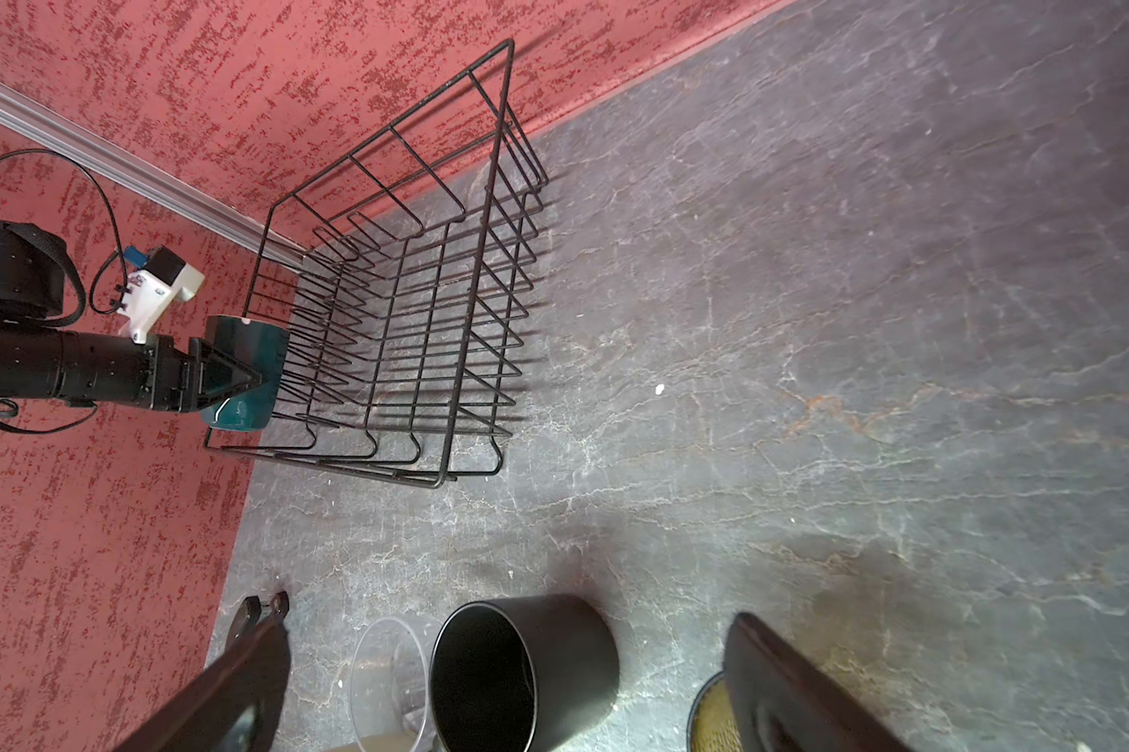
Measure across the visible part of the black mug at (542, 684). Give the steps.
Actual span: about 12.1 cm
Edge pixels: (429, 698), (618, 675)
Span in the image = sqrt((618 - 429)^2 + (698 - 675)^2) = 190 px
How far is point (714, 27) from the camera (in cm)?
38.1
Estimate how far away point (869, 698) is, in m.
0.222
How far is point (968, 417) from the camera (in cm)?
22.5
